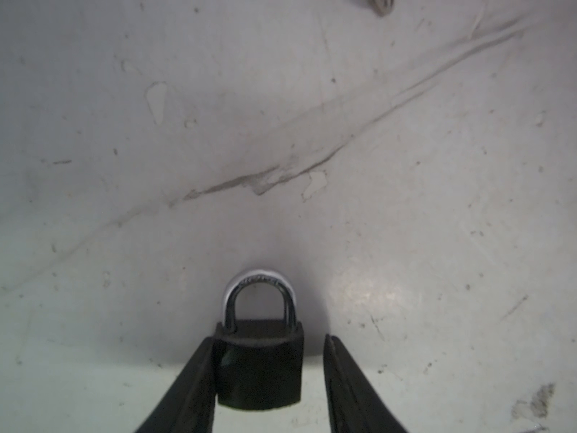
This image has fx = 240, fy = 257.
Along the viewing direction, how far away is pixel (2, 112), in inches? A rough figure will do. 3
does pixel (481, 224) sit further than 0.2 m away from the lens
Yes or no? no
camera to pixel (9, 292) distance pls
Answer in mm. 83
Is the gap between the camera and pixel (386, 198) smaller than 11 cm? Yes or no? yes
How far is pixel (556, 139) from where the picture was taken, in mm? 87
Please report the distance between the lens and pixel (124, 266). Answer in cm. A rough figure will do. 8
